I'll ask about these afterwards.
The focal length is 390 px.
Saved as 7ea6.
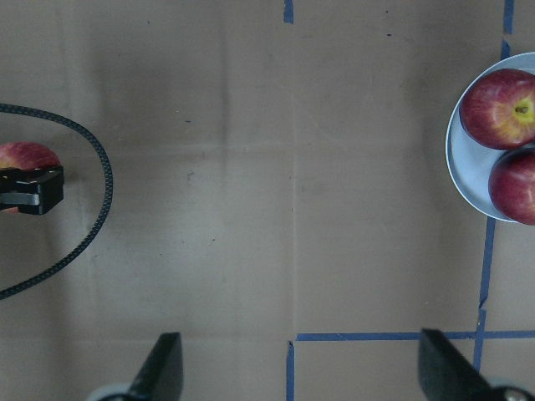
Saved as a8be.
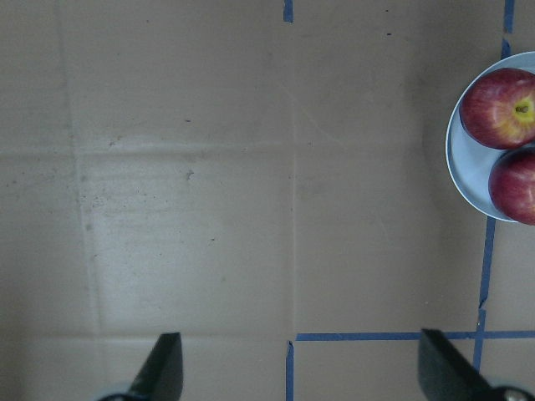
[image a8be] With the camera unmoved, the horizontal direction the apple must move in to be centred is left.
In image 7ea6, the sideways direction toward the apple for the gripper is right.
